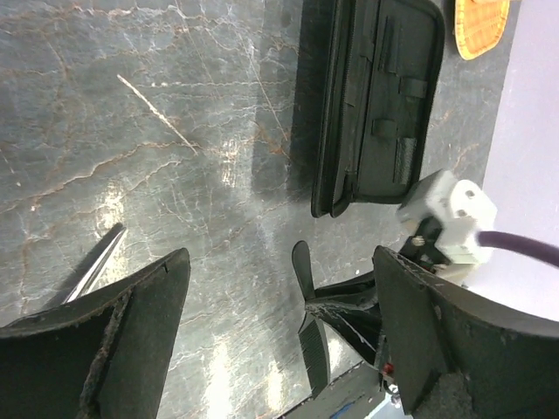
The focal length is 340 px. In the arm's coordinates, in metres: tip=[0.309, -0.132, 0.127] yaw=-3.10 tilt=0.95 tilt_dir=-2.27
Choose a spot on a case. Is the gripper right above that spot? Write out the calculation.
Case: pixel (387, 45)
Going straight down, the gripper lands at: (162, 208)
Offset right in the image ≈ 0.246 m
Offset up in the image ≈ 0.136 m
Image right, in the arm's axes = (cos(yaw), sin(yaw)) = (cos(-3.10), sin(-3.10)) = (-0.999, -0.042)
Image up, in the arm's axes = (-sin(yaw), cos(yaw)) = (0.042, -0.999)
Move = offset right * image right + offset up * image up = 0.246 * (-0.999, -0.042) + 0.136 * (0.042, -0.999) = (-0.240, -0.146) m
Goal = tip + move = (0.309, -0.132) + (-0.240, -0.146) = (0.069, -0.278) m
Length of the move = sqrt((-0.240)^2 + (-0.146)^2) = 0.281 m
Lined up (within 0.02 m)? 0.281 >= 0.02, so no
